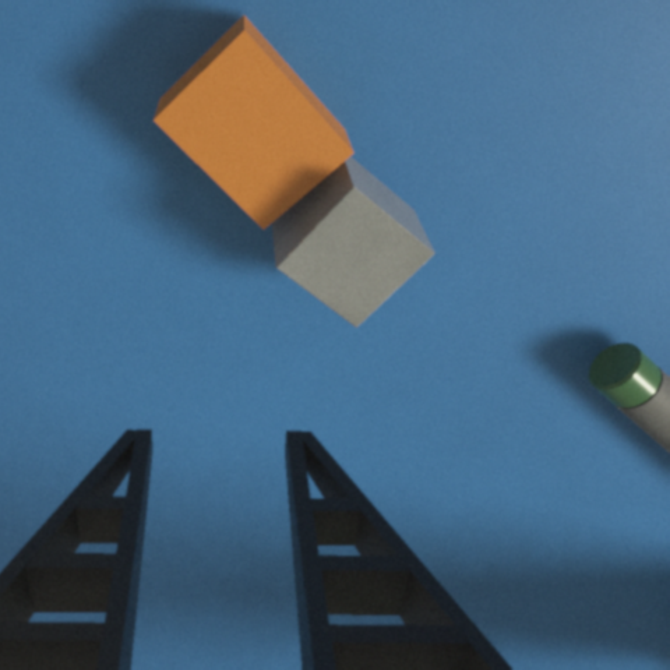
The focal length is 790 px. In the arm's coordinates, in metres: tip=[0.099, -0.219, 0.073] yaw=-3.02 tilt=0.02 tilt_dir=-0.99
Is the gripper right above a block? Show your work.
Block: pixel (253, 124)
Going straight down, the gripper lands at: (226, 167)
Error right in the image ≈ 0.008 m
Error up in the image ≈ 0.012 m
Image right, in the arm's axes = (cos(yaw), sin(yaw)) = (cos(-3.02), sin(-3.02)) = (-0.993, -0.121)
Image up, in the arm's axes = (-sin(yaw), cos(yaw)) = (0.121, -0.993)
Move = error right × image right + error up × image up = 0.008 × (-0.993, -0.121) + 0.012 × (0.121, -0.993) = (-0.006, -0.013) m
Goal = tip + move = (0.099, -0.219) + (-0.006, -0.013) = (0.093, -0.232) m
Distance to move = √((-0.006)² + (-0.013)²) = 0.014 m
Lined up (within 0.02 m)? 0.014 < 0.02, so yes
